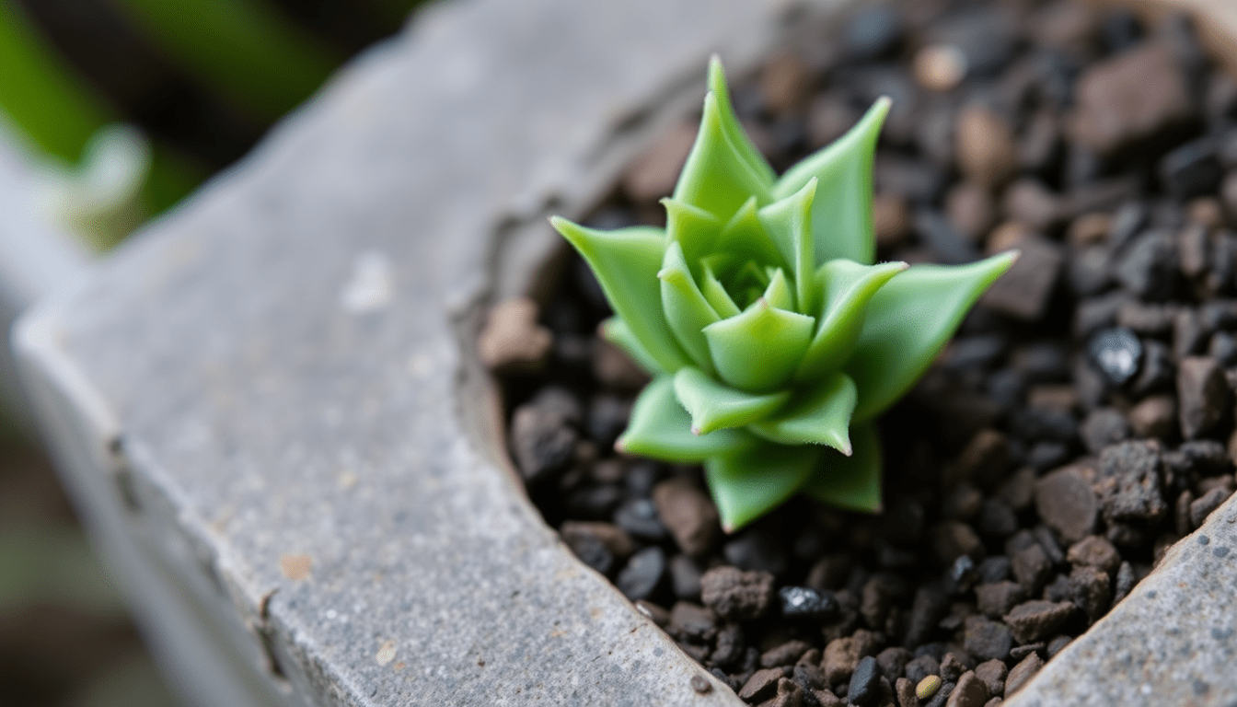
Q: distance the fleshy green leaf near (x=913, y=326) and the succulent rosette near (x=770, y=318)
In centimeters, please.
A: approximately 2.2 cm
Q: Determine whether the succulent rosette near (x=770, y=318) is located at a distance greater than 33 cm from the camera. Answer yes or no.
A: no
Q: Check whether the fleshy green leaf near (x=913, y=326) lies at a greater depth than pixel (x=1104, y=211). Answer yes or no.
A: no
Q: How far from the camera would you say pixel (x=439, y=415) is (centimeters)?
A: approximately 20.5 cm
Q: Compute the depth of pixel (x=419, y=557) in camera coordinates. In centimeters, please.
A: approximately 19.1 cm
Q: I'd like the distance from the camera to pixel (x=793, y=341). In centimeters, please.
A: approximately 17.4 cm
